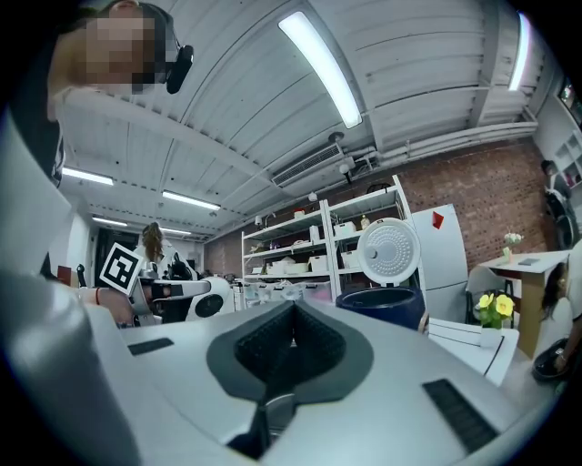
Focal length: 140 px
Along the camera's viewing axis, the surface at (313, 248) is 2198 millimetres out.
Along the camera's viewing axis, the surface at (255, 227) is 3712 millimetres out.
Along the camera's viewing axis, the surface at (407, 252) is 425 millimetres out.
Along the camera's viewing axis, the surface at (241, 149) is 1824 millimetres out.
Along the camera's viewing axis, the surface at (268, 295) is 2080 millimetres out.
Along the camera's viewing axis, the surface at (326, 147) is 1719 millimetres out.
